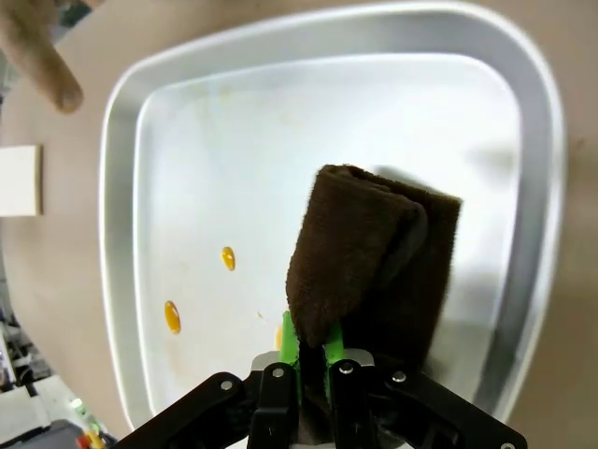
Less than 7 cm between the lens and pixel 520,406? Yes or no?
No
Checking: how far is pixel 333,304 from my camera right now? (Unit: cm) Number only.
11.6
Check if pixel 434,403 is closer to camera than pixel 527,289. Yes or no?
Yes
Work out whether pixel 178,108 or pixel 287,337 is the more distant one.
pixel 178,108
What distance is pixel 514,224 from the camera at? (Unit: cm) Number only.
12.5
distance from pixel 514,224 to pixel 287,337? (Unit: cm) Number only.
10.4
How far is it from pixel 178,108 over to pixel 527,289? (Unit: cm) Number only.
23.8
